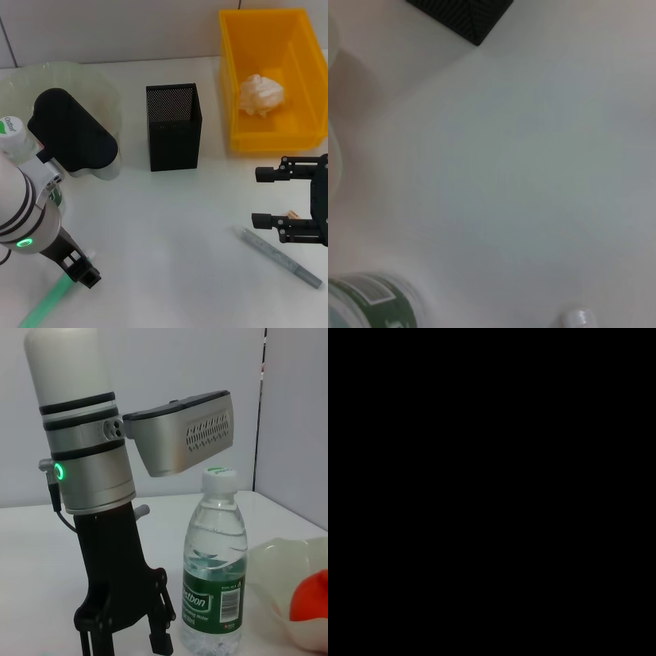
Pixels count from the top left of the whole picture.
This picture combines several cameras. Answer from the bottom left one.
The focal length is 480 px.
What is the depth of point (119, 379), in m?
0.88
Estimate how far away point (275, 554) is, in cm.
58.6
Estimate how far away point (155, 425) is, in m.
0.35
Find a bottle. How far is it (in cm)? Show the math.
Position in the image: (210, 569)
Edges: (183, 560), (246, 563)
Apparent span = sqrt((246 - 183)**2 + (563 - 560)**2) = 63 px
True span ~ 5.8 cm
Depth = focal length * true span / apparent span = 480 * 5.8 / 63 = 44.2 cm
